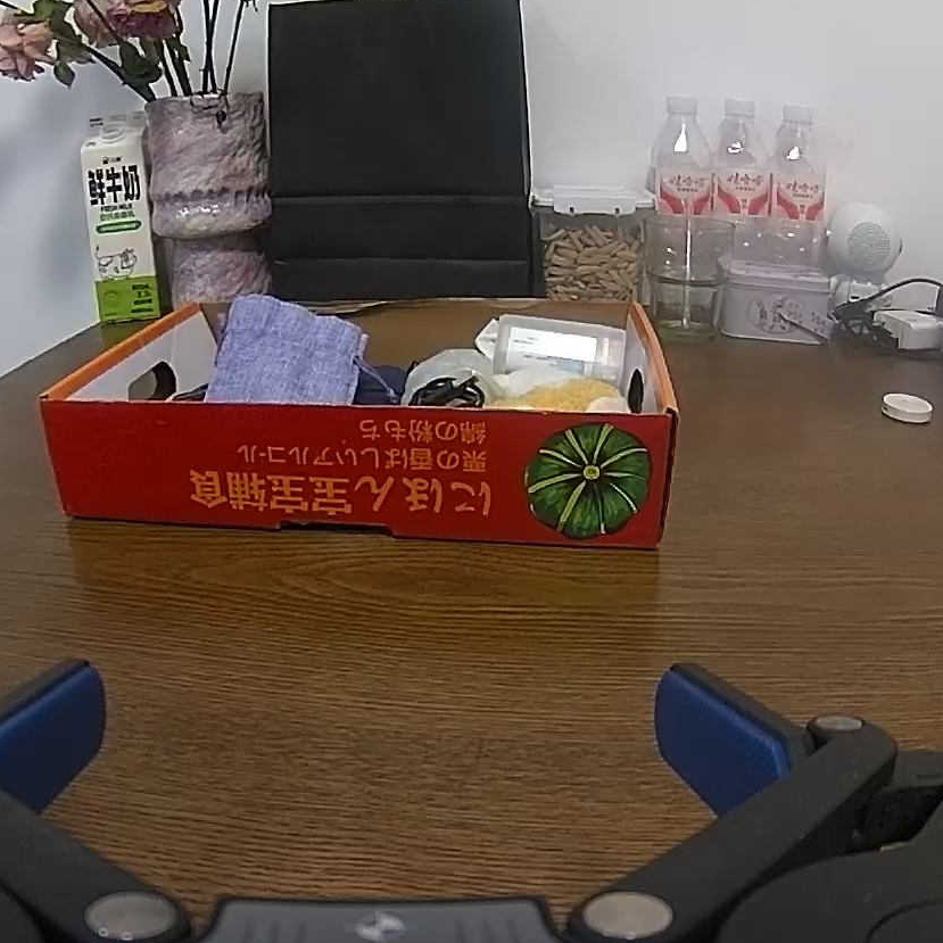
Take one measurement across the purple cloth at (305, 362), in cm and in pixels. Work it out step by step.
True size ≈ 8.6 cm
Edge pixels: (220, 344), (357, 374)
Size in the image = √((357 - 220)² + (374 - 344)²) = 140 px
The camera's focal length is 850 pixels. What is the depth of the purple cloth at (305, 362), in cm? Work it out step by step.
Distance from the camera = focal length × true size / size in the image = 850 × 8.6 / 140 = 52.2 cm
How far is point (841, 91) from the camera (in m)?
0.739
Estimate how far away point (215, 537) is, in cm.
43.7
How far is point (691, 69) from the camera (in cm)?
77.2
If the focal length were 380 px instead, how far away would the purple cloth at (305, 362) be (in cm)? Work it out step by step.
Distance from the camera = focal length × true size / size in the image = 380 × 8.6 / 140 = 23.3 cm
